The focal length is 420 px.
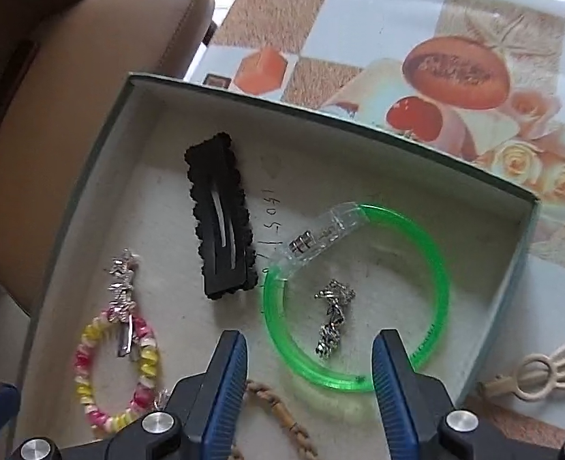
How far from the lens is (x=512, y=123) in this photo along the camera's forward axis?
164 mm

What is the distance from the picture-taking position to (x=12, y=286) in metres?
0.468

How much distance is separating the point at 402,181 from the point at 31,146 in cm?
52.0

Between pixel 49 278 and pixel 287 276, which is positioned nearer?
pixel 287 276

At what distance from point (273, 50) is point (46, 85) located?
456 mm

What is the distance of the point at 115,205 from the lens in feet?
0.767

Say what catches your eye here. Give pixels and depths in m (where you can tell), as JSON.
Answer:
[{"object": "tray", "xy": [506, 250]}, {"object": "cream clip", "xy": [551, 375], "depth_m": 0.136}]

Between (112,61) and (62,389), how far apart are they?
1.288ft

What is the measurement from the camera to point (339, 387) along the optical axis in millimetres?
161

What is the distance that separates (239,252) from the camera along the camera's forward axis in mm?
188

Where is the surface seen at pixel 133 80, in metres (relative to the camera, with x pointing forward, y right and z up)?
(0.209, -0.082, 0.081)

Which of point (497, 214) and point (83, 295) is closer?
point (497, 214)

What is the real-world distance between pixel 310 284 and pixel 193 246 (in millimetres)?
65

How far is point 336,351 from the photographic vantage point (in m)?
0.172

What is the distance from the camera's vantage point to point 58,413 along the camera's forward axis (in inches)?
8.98

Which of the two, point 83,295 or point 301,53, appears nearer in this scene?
point 301,53

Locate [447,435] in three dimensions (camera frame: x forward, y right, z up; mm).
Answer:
(71, 32, -41)

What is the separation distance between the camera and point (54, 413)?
0.229m
